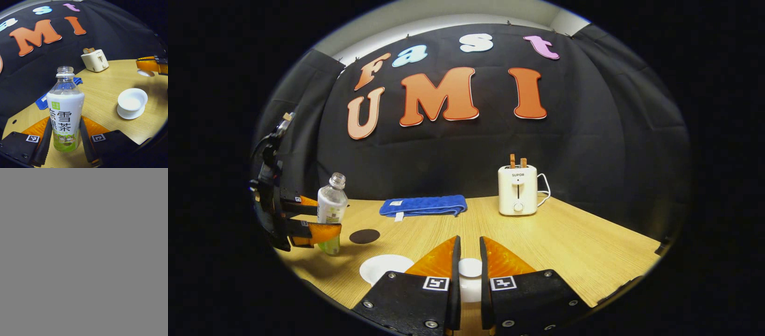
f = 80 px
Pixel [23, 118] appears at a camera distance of 13 in.
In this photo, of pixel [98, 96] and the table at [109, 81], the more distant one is the table at [109, 81].
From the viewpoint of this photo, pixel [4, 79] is 12 in away.
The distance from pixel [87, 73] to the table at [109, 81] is 11 in.
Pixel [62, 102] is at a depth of 3 in.
